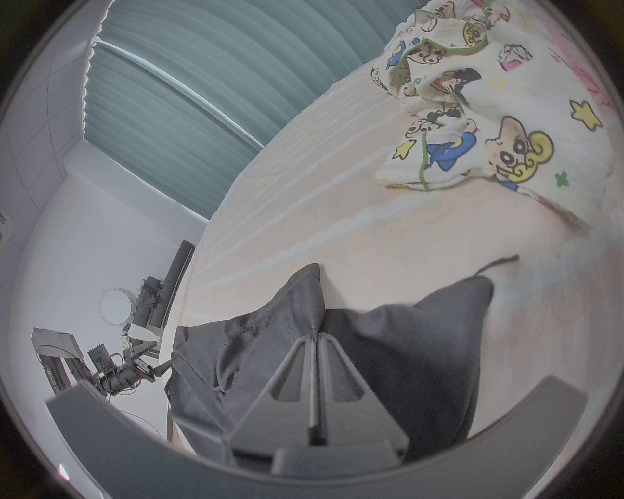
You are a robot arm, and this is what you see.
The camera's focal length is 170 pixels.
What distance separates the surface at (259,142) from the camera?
1325mm

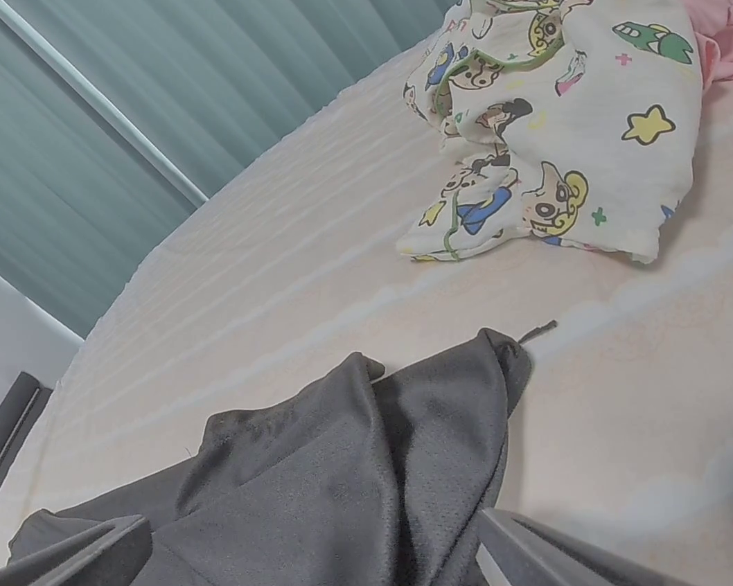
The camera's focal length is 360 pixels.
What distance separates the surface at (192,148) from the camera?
1425mm

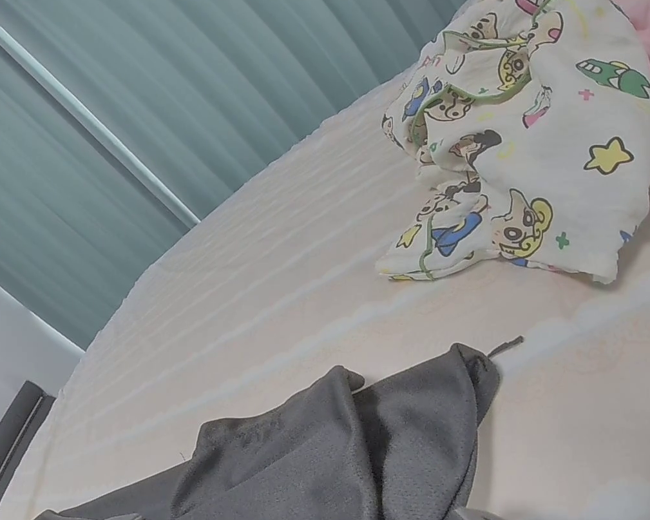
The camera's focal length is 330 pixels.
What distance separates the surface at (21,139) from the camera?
1354mm

